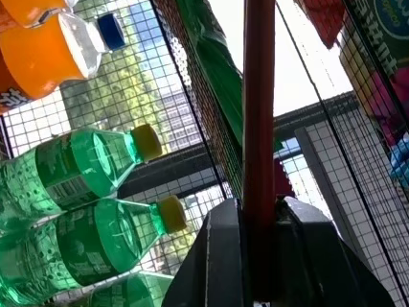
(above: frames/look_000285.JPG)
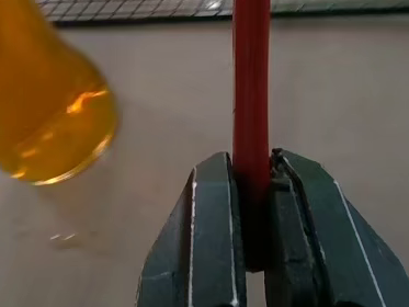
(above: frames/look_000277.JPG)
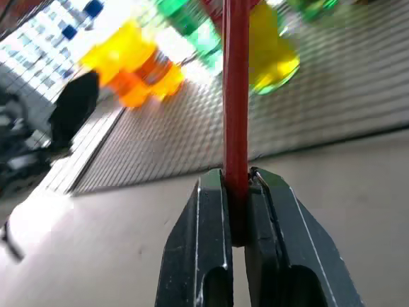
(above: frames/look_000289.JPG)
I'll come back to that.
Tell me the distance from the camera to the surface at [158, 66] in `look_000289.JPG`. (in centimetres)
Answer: 44.0 cm
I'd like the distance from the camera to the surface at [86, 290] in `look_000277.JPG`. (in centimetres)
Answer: 14.6 cm
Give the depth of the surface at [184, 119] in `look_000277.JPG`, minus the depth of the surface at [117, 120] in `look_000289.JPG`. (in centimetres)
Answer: -34.5 cm
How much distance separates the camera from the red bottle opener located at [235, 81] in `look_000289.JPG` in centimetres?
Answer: 8.1 cm
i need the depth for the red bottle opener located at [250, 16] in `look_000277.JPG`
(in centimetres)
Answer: 8.3 cm
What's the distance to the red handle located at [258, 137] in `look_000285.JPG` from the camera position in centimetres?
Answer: 8.1 cm
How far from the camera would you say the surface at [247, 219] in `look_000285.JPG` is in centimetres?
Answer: 8.3 cm
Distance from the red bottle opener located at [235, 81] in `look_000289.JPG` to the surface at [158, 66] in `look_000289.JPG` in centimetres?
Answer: 38.6 cm
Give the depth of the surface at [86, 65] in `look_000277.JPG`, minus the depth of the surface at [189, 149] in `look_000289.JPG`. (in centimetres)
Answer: -12.1 cm
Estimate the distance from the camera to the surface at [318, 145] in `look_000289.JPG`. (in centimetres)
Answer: 20.0 cm
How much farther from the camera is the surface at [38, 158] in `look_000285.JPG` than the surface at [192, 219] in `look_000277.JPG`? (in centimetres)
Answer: 22.6 cm
